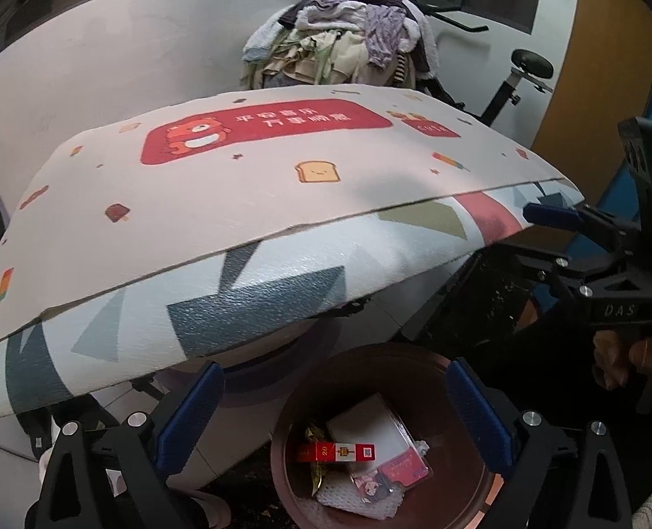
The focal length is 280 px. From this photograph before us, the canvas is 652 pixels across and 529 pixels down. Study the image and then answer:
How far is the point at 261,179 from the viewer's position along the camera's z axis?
24.9 centimetres

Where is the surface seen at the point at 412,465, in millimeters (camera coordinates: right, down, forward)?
(118, 274, 295)

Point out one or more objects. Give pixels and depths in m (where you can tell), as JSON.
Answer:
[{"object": "white flat packet", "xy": [371, 428], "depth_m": 0.356}, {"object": "brown round trash bin", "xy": [470, 514]}, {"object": "red carton", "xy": [337, 452], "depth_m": 0.274}, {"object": "gold foil wrapper", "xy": [316, 474], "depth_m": 0.321}]

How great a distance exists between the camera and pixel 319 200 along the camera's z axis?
0.764 feet

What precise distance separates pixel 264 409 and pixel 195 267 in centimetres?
49.2

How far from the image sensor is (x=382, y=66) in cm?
75.6

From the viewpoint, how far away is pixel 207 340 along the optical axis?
15.1 centimetres

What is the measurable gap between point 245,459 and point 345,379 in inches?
13.61

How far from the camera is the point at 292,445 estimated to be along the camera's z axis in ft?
0.86

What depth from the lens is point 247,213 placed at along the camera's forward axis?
0.702 ft

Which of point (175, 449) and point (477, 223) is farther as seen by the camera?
point (477, 223)

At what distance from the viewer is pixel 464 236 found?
0.772 ft

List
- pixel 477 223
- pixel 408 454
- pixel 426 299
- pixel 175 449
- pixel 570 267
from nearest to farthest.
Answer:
pixel 175 449 → pixel 570 267 → pixel 477 223 → pixel 408 454 → pixel 426 299

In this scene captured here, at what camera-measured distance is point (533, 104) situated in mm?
905

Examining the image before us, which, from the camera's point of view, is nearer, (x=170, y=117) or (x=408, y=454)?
(x=408, y=454)

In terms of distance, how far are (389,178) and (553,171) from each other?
0.46 m

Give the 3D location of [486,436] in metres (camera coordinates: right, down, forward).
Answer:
(0.052, 0.055, 0.066)

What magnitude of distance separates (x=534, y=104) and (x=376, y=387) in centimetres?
145.6
